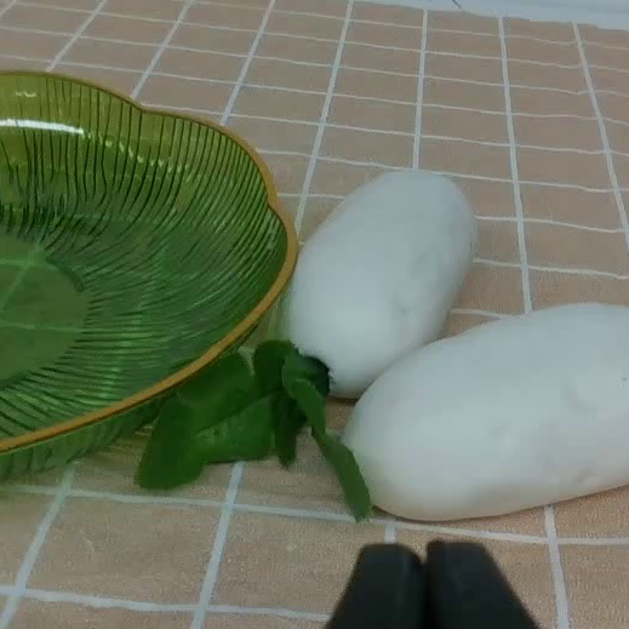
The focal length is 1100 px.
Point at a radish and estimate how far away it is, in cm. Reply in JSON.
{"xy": [550, 406], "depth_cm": 29.6}
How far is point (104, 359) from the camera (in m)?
0.349
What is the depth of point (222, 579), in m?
0.283
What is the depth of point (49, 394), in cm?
33.3
